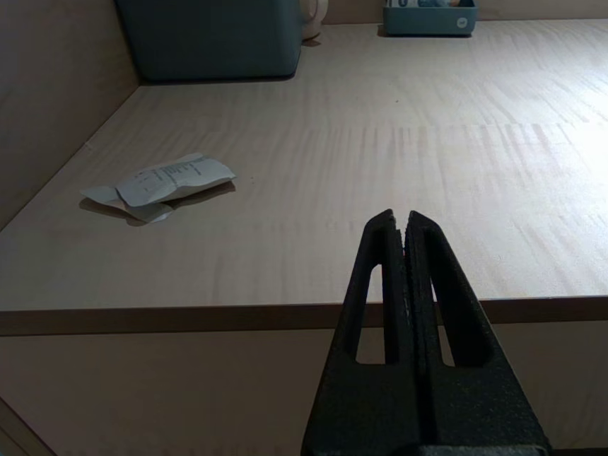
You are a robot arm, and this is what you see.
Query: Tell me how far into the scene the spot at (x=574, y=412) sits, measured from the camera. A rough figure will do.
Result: Seen from the camera, the spot at (x=574, y=412) lies at a depth of 27 cm.
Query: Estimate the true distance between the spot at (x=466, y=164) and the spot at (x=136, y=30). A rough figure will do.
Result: The spot at (x=466, y=164) and the spot at (x=136, y=30) are 31 cm apart.
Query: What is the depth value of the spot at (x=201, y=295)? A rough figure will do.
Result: The z-distance from the camera to the spot at (x=201, y=295) is 24 cm.
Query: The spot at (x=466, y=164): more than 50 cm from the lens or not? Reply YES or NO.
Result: NO
